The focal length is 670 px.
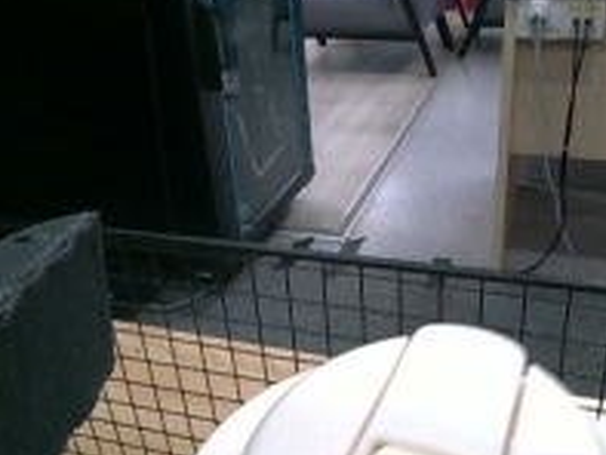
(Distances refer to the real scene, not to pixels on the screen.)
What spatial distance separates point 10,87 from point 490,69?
91.40 inches

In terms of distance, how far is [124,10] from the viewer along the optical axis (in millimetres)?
1217

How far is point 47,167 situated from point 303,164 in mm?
782

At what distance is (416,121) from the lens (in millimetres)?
2579

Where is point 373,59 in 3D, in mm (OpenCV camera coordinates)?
(371, -872, 3431)

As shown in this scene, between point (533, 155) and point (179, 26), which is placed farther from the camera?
point (533, 155)

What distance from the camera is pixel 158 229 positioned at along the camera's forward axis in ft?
4.673

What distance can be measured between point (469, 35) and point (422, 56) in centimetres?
26.0

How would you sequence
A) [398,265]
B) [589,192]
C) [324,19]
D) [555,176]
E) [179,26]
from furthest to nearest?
1. [324,19]
2. [589,192]
3. [555,176]
4. [179,26]
5. [398,265]

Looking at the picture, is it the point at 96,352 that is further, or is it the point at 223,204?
the point at 223,204

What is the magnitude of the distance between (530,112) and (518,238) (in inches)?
17.95

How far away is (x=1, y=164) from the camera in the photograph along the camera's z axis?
1.425 m

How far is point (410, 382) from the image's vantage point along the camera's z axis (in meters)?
0.123

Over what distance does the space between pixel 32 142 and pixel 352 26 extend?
6.656 feet

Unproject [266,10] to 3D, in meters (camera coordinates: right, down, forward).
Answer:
(-0.090, -0.544, 1.665)

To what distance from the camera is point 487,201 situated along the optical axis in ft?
6.374

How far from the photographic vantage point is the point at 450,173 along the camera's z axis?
6.951 ft

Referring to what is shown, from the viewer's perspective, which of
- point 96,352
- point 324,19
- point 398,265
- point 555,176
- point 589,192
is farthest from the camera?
point 324,19

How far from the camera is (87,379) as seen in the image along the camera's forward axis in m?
0.089

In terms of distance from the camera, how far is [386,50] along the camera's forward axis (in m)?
3.575

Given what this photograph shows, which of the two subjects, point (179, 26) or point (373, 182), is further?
point (373, 182)

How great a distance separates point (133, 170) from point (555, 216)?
1.141 metres

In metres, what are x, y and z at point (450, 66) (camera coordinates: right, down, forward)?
(0.723, -0.788, 3.193)
